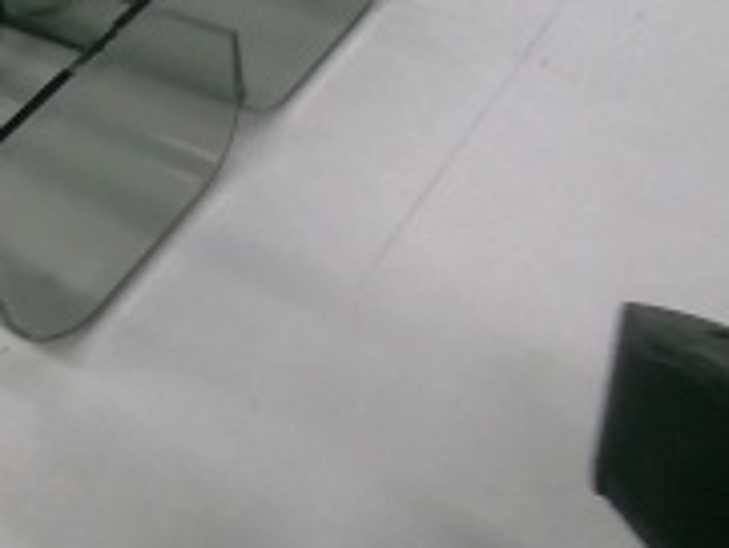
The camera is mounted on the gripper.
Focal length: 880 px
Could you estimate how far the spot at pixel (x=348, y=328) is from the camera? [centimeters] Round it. Somewhere near 14 centimeters.
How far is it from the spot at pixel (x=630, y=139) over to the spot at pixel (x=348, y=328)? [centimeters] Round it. The distance is about 6 centimeters.
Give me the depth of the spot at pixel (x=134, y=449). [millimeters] The camera is 127 millimeters from the spot at pixel (x=134, y=449).
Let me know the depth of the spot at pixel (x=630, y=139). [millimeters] Estimated at 167 millimeters.
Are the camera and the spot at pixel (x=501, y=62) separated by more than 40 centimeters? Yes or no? no
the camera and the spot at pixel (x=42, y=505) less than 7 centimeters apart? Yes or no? no
